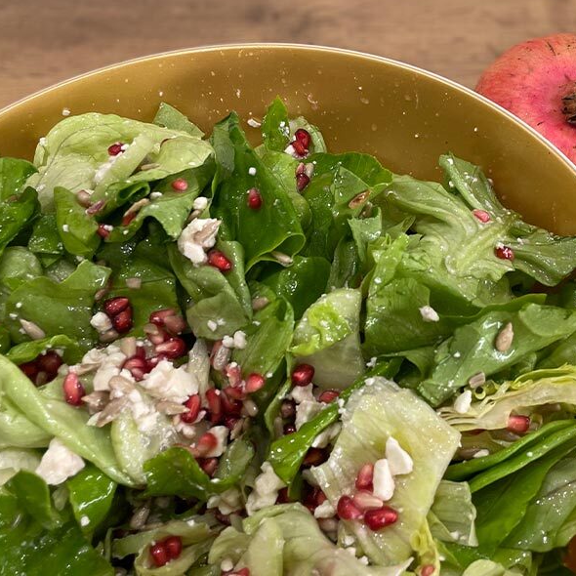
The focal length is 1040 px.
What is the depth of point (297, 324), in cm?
36.0
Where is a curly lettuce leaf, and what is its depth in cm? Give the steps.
Position in the image: (370, 444)
Opposite edges: (388, 563), (390, 382)
Size in the image = √((390 − 388)² + (563 − 382)²) = 181 px
Actual size ≈ 5.9 cm
Distance = focal length × actual size ÷ size in the image = 1040 × 5.9 ÷ 181 = 33.9 cm
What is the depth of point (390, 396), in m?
0.346
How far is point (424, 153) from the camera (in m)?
0.432
